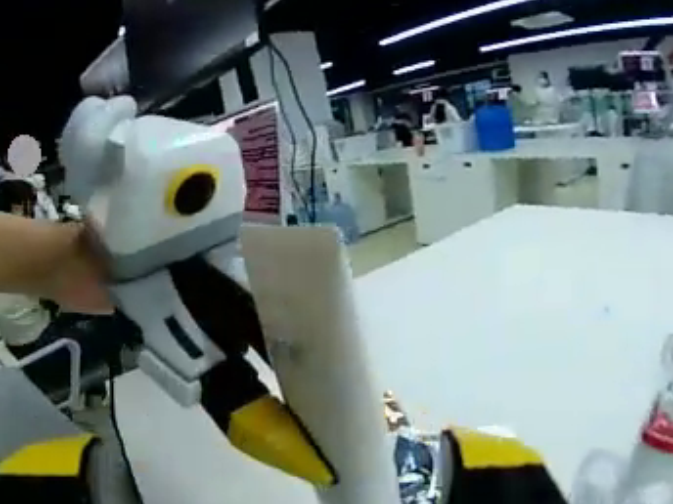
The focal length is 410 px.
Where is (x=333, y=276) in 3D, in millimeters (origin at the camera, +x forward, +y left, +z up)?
(120, 1, -7)

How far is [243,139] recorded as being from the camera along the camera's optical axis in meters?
0.74

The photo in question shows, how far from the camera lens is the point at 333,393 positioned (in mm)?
135

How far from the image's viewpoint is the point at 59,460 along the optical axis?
0.240 feet

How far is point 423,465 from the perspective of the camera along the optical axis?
321mm

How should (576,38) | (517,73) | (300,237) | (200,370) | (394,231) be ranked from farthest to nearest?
(517,73)
(576,38)
(394,231)
(200,370)
(300,237)

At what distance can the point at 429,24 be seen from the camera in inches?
179.88

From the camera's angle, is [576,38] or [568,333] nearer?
[568,333]

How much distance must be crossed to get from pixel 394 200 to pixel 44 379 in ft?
11.87

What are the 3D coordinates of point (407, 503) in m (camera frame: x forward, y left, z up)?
(0.283, -0.065, -0.200)

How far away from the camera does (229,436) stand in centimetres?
15.3

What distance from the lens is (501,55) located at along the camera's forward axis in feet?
16.95

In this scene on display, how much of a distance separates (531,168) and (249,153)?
2793mm

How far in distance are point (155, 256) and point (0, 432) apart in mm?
233

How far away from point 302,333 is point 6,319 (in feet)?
4.60

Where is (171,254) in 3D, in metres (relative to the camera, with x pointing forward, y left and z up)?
(0.184, 0.078, -0.001)

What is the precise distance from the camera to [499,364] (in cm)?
45.1

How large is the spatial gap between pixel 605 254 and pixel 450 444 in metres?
0.76

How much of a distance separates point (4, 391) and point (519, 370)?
0.53 meters

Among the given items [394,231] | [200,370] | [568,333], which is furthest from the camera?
[394,231]

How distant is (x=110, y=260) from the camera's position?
16.5cm

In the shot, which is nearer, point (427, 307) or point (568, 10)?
point (427, 307)

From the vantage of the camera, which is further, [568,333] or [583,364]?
[568,333]
